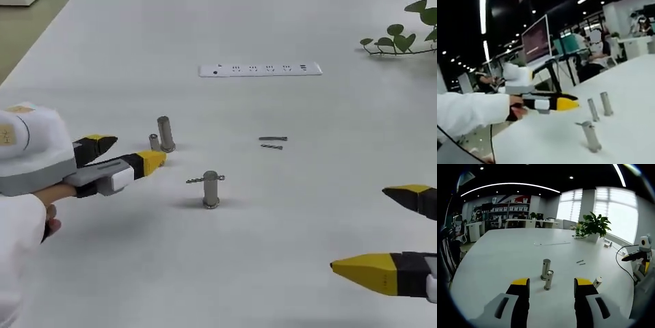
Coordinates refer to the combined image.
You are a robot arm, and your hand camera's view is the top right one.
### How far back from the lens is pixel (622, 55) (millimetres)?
Around 3415 millimetres.

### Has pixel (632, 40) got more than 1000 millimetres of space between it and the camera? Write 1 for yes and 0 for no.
1

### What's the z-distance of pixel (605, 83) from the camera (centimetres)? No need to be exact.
Around 65 centimetres.

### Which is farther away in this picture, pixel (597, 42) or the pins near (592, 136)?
Pixel (597, 42).

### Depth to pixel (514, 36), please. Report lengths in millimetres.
Around 5471 millimetres.

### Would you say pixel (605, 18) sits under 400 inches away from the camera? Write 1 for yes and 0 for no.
1

